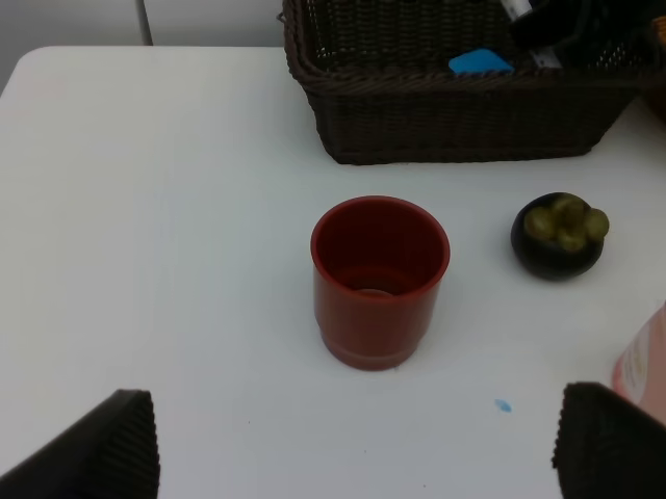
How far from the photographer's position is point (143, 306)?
0.435 metres

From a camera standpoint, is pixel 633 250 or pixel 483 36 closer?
pixel 633 250

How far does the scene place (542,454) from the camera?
38.0 cm

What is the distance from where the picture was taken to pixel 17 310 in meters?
0.428

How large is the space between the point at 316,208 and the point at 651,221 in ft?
0.865

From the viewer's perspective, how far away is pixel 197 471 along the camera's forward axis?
14.41 inches

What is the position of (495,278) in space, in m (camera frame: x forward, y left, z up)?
(0.461, -0.119, -0.023)

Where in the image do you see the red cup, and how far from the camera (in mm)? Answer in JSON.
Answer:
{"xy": [381, 280], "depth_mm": 437}

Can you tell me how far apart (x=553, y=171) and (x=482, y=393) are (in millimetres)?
225

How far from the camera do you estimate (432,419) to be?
0.391m

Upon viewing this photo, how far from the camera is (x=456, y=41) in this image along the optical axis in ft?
2.018

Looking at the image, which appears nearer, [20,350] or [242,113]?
[20,350]

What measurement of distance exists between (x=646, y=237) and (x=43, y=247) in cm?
45.2

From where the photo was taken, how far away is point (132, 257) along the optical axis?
0.461 m

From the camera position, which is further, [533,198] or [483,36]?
[483,36]

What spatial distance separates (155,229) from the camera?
47.9 cm

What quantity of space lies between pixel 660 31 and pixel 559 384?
0.336 m

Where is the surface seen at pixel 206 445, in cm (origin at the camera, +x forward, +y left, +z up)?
(37.6, 7.4, -11.8)
